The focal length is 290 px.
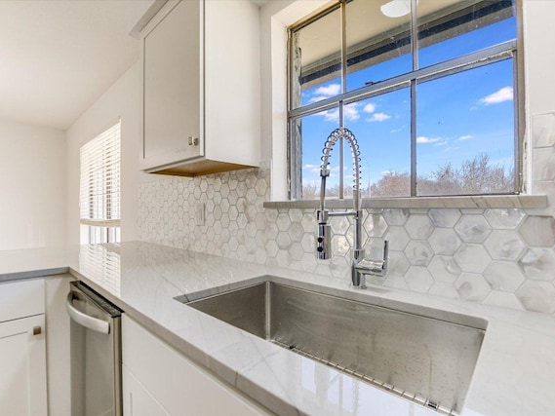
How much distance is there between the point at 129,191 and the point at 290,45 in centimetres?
190

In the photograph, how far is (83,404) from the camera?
4.05 feet

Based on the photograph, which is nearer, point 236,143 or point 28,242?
point 236,143

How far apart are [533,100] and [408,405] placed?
2.58 feet

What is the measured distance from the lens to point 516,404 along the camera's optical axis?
0.38 m

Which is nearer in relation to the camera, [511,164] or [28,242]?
[511,164]

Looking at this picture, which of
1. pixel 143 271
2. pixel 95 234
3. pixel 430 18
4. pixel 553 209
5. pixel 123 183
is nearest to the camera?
pixel 553 209

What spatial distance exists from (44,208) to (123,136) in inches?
108

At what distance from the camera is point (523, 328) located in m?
0.61

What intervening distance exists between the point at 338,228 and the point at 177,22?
118cm

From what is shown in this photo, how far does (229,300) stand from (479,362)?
724 mm

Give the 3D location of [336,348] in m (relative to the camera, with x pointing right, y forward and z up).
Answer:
(0.19, 0.92, -0.45)

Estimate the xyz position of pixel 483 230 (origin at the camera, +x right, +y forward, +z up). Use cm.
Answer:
(55, 77, -6)

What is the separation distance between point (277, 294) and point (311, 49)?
1139 mm

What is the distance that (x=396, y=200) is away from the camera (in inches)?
35.5

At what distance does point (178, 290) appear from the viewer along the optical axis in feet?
3.01

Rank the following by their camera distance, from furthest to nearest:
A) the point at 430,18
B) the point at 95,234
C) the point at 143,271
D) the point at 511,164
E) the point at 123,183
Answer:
the point at 95,234 > the point at 123,183 > the point at 143,271 > the point at 430,18 > the point at 511,164

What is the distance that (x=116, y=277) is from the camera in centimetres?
110

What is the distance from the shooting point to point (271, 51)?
4.51 ft

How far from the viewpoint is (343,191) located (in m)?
1.21

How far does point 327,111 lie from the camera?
1301 millimetres

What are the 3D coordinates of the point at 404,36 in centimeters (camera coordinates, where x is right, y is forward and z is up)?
(47, 107, 64)
